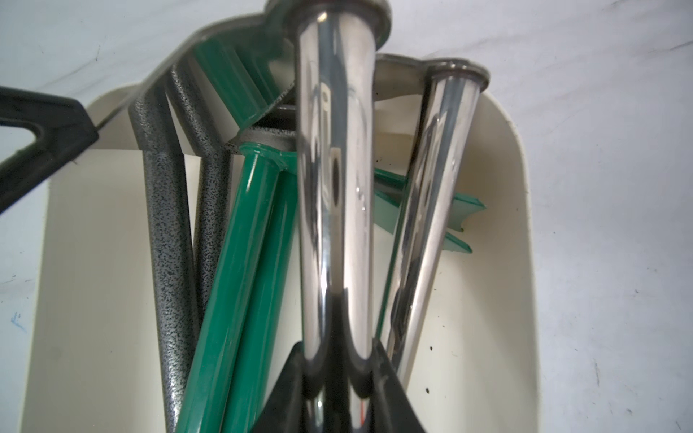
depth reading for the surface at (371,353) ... 0.069 m
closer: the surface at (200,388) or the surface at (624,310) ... the surface at (200,388)
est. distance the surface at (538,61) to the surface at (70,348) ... 0.374 m
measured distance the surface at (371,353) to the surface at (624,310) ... 0.217 m
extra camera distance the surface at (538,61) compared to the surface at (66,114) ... 0.105 m
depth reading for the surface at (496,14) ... 0.204 m
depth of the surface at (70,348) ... 0.142 m
